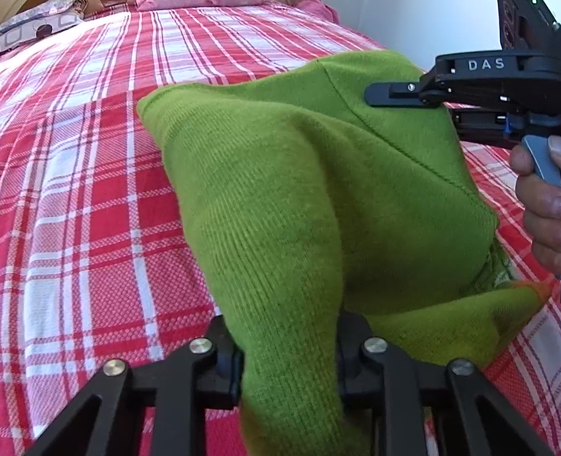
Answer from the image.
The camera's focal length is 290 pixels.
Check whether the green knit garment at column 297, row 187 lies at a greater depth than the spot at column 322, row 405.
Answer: yes
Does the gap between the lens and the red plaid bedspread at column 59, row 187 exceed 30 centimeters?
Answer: no
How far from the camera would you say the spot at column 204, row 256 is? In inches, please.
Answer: ~3.8 inches
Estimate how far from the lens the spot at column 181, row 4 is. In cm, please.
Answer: ~83.7 centimeters
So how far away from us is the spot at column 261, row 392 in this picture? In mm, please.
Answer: ~71 millimeters
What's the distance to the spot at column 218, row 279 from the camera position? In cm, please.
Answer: ~9.0 centimeters
